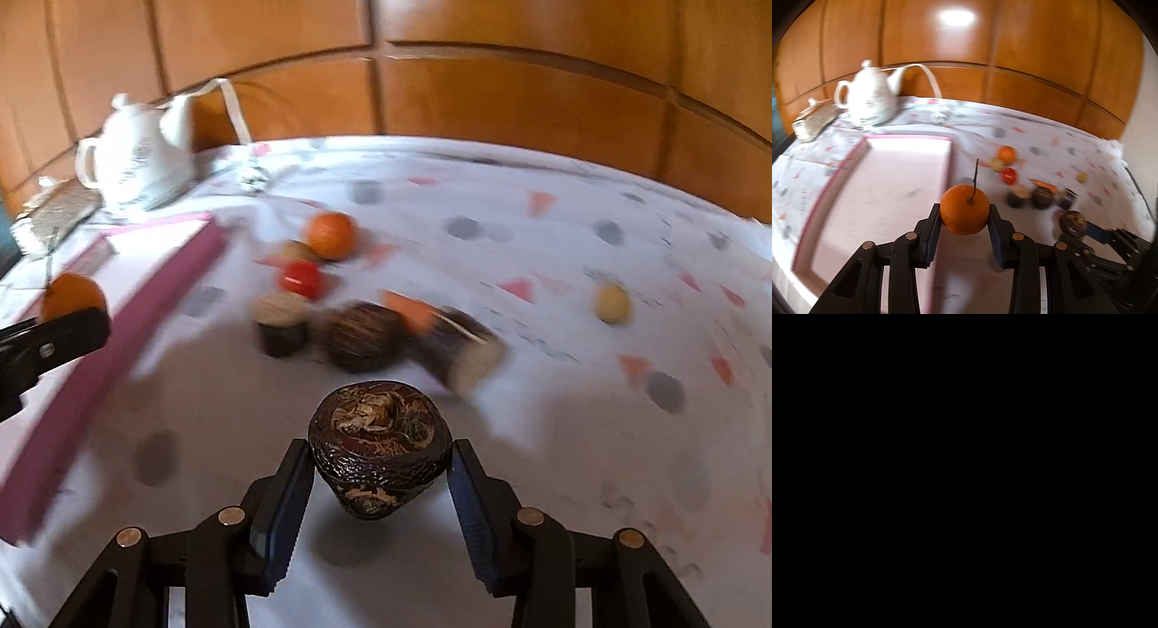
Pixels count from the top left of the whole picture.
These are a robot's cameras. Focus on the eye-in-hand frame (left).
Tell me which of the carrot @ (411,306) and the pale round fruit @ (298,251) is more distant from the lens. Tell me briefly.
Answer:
The pale round fruit, by depth.
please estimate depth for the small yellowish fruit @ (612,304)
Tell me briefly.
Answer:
Close to 19.7 cm.
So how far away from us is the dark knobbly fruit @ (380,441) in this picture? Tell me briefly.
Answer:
10.3 cm.
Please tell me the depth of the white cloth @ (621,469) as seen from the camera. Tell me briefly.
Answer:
About 12.9 cm from the camera.
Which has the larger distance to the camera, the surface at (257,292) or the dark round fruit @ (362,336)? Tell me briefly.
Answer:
It's the surface at (257,292).
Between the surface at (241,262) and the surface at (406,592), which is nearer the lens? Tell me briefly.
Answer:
Closer: the surface at (406,592)
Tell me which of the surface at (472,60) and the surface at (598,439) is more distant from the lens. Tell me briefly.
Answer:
That would be the surface at (472,60).
